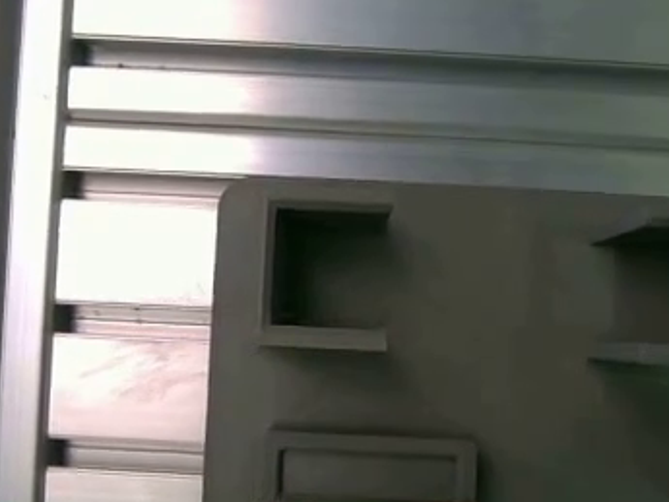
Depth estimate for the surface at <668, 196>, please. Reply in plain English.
From the lens, the surface at <668, 196> is about 23.3 centimetres away.
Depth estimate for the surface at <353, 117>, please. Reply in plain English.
From the lens, the surface at <353, 117> is about 23.4 centimetres away.
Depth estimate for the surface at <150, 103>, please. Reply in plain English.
From the lens, the surface at <150, 103> is about 23.4 centimetres away.
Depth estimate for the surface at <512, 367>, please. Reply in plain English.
From the lens, the surface at <512, 367> is about 22.1 centimetres away.
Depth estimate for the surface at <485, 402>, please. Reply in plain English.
From the lens, the surface at <485, 402> is about 22.0 centimetres away.
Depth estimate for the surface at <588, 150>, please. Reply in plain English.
From the lens, the surface at <588, 150> is about 23.4 centimetres away.
